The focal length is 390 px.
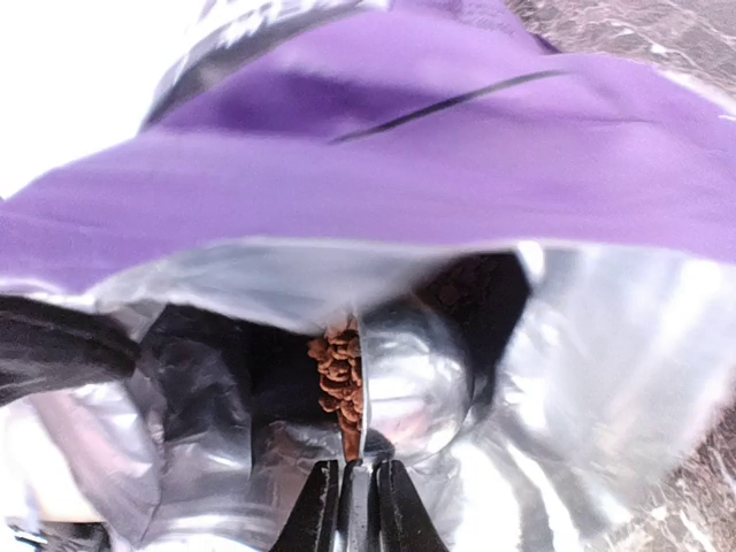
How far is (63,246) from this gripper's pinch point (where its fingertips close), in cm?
8.8

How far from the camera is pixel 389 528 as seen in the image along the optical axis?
60mm

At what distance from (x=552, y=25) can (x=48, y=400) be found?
0.947 ft

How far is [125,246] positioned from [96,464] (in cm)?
11.5

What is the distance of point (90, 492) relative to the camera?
9.7cm

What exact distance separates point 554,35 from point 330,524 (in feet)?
0.812

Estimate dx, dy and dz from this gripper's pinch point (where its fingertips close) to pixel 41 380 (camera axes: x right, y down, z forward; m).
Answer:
(-0.051, -0.035, -0.046)

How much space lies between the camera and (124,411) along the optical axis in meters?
0.101

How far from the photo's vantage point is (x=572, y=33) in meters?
0.169

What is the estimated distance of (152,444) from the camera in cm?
11.9

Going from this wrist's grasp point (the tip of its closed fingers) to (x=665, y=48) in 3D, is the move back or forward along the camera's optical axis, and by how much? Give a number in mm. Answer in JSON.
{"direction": "forward", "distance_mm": 35}

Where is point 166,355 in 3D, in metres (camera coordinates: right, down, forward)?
(-0.085, 0.035, 0.159)

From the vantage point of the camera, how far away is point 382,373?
0.090m

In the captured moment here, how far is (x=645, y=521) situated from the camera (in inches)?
3.89

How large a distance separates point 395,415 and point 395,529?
0.032 metres

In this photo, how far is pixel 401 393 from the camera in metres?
0.091

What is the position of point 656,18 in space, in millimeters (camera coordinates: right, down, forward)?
(154, -133, 132)

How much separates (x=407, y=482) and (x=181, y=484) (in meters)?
0.097

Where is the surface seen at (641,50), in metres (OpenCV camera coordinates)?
(0.141, -0.113, 0.138)

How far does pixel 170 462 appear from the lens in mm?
128

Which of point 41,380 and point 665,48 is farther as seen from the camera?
point 665,48

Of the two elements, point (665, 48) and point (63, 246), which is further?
point (665, 48)

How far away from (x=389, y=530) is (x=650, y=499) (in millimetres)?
116
